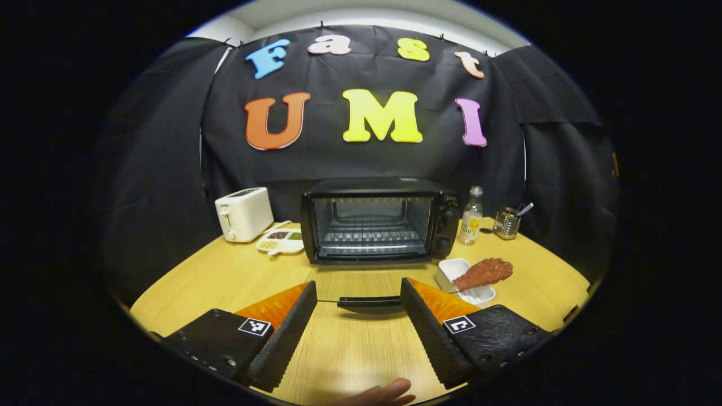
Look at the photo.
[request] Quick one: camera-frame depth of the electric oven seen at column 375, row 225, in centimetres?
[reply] 52.5 cm.
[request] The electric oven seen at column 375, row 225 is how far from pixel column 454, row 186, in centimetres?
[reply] 46.4 cm.
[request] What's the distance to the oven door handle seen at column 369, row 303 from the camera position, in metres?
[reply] 0.227 m.
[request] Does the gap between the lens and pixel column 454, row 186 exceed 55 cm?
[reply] Yes.
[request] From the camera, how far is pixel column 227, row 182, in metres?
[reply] 0.677 m.
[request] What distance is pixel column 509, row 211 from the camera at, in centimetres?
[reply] 44.2 cm.
